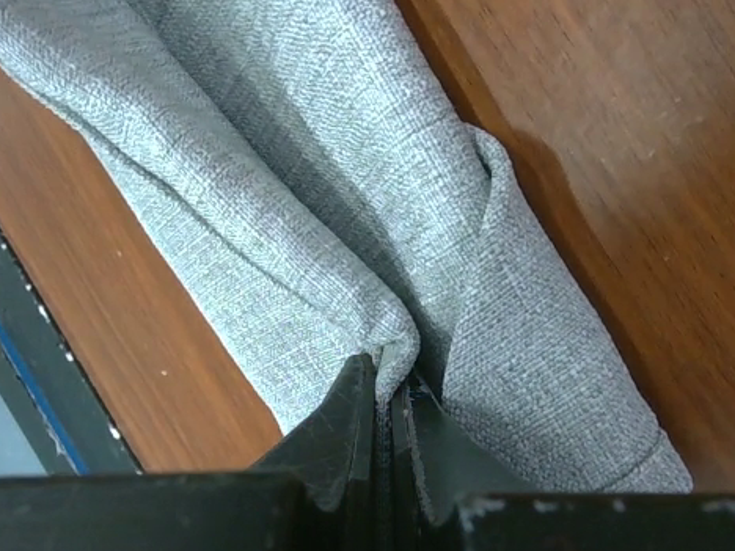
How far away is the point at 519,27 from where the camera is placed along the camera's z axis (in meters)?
0.110

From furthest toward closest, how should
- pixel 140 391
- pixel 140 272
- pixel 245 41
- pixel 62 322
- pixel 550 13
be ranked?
pixel 62 322 > pixel 140 391 > pixel 140 272 > pixel 245 41 > pixel 550 13

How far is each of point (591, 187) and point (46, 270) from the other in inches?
9.83

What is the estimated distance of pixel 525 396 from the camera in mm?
112

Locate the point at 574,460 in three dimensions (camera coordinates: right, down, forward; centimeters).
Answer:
(3.8, 3.4, 11.0)

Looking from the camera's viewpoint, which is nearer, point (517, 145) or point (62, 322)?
point (517, 145)

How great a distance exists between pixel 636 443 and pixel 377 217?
0.067 meters

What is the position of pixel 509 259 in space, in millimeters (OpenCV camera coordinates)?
(26, -3, 112)

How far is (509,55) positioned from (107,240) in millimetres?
175

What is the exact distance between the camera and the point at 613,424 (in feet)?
0.359

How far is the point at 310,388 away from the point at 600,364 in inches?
2.91

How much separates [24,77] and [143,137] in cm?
2.9

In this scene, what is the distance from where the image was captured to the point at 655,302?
0.363 feet

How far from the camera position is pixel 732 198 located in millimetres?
97

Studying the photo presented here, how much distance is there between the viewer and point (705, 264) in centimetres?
10.3

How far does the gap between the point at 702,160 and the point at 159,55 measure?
0.115 m

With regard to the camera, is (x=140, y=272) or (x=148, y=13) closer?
(x=148, y=13)

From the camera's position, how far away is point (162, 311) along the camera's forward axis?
0.744 feet

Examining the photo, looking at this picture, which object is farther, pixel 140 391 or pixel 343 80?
pixel 140 391

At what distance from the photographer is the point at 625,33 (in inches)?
3.92

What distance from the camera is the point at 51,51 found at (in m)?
0.135

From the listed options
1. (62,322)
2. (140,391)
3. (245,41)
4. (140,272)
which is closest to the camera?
(245,41)

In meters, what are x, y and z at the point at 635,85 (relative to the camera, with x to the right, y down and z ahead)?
(0.044, -0.031, 0.101)
